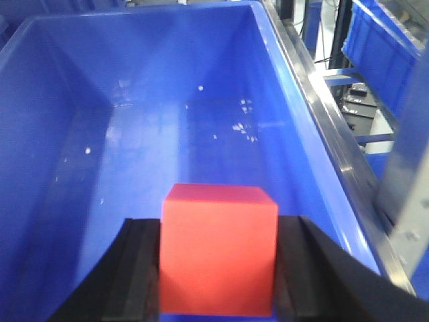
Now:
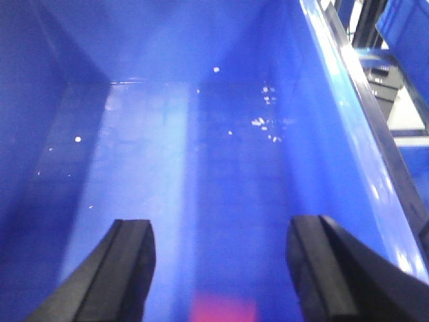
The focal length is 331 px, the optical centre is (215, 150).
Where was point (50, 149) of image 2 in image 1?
[65, 160]
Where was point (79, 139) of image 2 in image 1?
[89, 151]
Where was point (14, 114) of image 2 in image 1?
[37, 130]
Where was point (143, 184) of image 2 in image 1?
[145, 181]
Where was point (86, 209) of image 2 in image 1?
[98, 205]
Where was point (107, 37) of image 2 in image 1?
[109, 67]
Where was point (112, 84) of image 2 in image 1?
[114, 107]
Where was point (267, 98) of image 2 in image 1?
[244, 108]
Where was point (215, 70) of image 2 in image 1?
[200, 88]
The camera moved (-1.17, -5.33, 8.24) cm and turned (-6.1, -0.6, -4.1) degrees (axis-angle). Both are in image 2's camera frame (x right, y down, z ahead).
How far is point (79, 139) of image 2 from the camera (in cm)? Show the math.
Match in image 1: (89, 151)
Lens distortion: small
With the camera's turn undone = (89, 151) rotated by (6.1, 0.6, 4.1) degrees = (94, 107)
Disparity in y = 107 - 139 = -32 px
Pixels from centre = 107 - 150 = -43 px
Depth = (focal length × move down - pixels from centre × move ahead) / disparity = (331 × (-5.33) - (-43) × 8.24) / (-32) = (-1764.23 - (-354.32)) / (-32) = -1409.91 / (-32) = 44.1 cm
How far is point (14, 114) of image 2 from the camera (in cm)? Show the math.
Match in image 1: (37, 130)
Lens distortion: small
With the camera's turn undone = (37, 130) rotated by (6.1, 0.6, 4.1) degrees = (42, 82)
Disparity in y = 82 - 114 = -32 px
Pixels from centre = 82 - 150 = -68 px
Depth = (focal length × move down - pixels from centre × move ahead) / disparity = (331 × (-5.33) - (-68) × 8.24) / (-32) = (-1764.23 - (-560.32)) / (-32) = -1203.91 / (-32) = 37.6 cm
